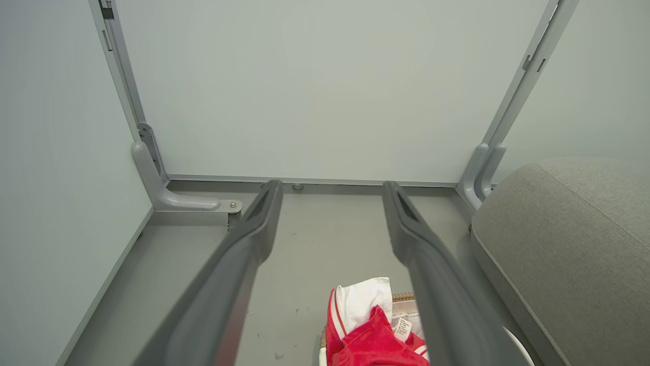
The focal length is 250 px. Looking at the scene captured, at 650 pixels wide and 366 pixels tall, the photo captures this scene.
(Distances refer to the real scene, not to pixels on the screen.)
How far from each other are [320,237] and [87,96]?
56.2cm

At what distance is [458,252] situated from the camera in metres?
0.678

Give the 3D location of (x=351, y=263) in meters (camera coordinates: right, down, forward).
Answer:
(0.066, 0.174, 0.628)

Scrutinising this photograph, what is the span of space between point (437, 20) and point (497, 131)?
39.6 centimetres

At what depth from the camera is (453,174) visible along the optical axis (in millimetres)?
860

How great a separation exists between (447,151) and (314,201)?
1.497 ft

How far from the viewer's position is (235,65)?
1.977ft

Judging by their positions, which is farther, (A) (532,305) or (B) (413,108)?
(B) (413,108)

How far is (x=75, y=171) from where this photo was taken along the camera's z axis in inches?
15.08

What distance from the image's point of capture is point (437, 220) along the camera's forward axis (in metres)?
0.775

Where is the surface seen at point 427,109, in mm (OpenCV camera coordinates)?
(292, -243, 710)

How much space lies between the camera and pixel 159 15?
0.522m

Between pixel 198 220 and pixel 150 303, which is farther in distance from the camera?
pixel 198 220

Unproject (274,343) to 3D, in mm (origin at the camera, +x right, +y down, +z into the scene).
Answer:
(-96, 283, 465)

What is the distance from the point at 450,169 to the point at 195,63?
0.816 meters

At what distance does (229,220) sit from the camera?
0.664m

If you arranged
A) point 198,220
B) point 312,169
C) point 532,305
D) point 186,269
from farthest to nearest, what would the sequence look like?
1. point 312,169
2. point 198,220
3. point 186,269
4. point 532,305

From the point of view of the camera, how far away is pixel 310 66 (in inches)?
24.34

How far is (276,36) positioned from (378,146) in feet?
1.334

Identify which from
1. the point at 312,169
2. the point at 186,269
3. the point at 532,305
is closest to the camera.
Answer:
the point at 532,305

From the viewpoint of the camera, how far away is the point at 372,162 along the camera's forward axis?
2.654ft

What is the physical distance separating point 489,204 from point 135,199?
82.4cm

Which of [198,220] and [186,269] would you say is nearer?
[186,269]
